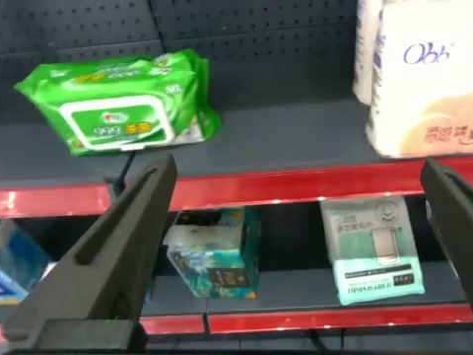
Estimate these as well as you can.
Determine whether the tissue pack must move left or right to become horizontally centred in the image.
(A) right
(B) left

(A) right

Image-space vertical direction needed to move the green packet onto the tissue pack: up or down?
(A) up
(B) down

(B) down

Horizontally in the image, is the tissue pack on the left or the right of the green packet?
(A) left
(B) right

(A) left

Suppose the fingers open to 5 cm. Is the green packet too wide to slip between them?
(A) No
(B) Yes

(B) Yes

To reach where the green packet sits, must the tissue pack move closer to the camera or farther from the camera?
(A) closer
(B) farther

(A) closer

